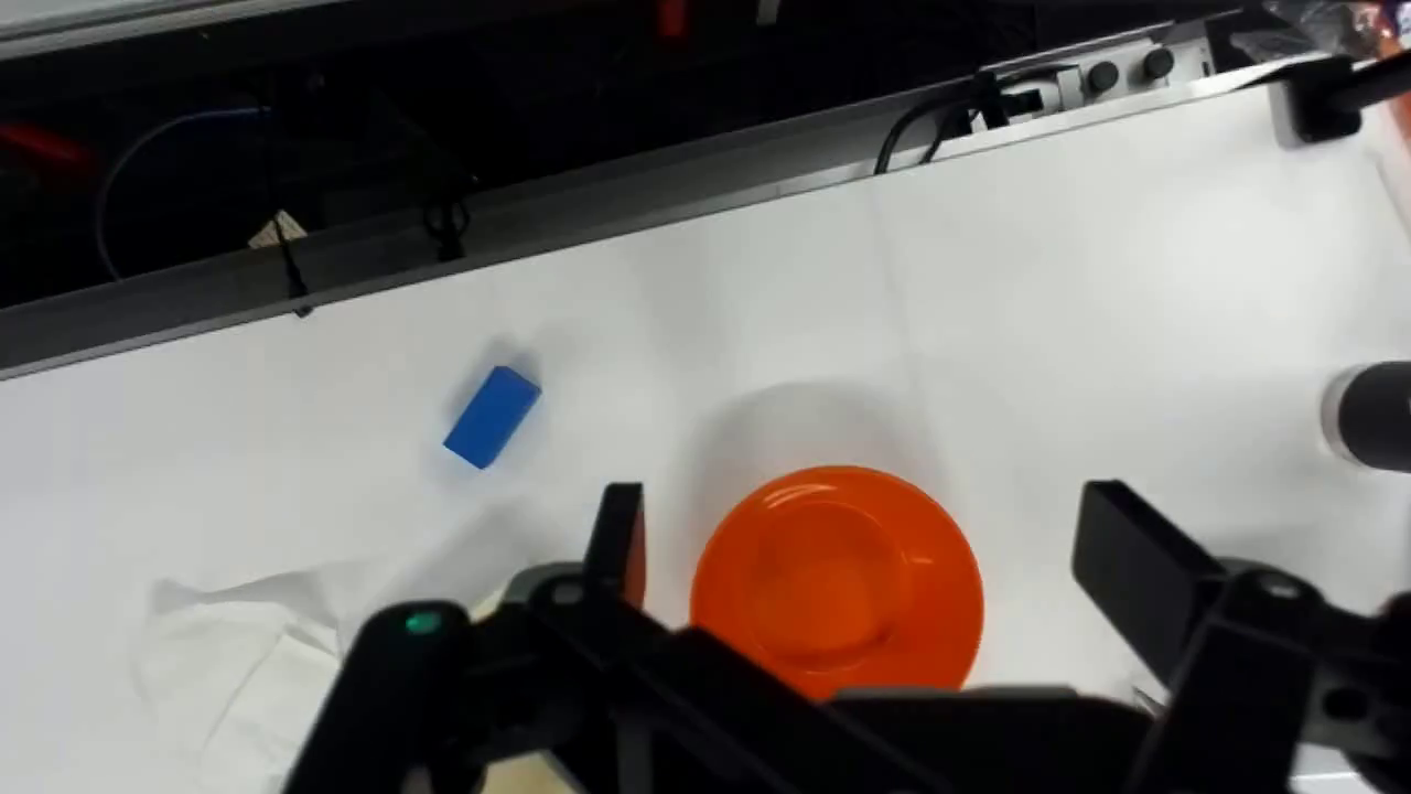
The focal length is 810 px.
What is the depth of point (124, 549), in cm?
53.2
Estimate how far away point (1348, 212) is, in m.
0.54
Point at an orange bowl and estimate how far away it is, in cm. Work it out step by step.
Position in the image: (839, 579)
Opposite edges: (689, 595), (978, 569)
Size in pixels = √((978 − 689)² + (595 − 569)²) = 290 px
True size ≈ 17.5 cm
Distance = focal length × true size ÷ size in pixels = 810 × 17.5 ÷ 290 = 48.9 cm
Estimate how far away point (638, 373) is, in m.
0.53
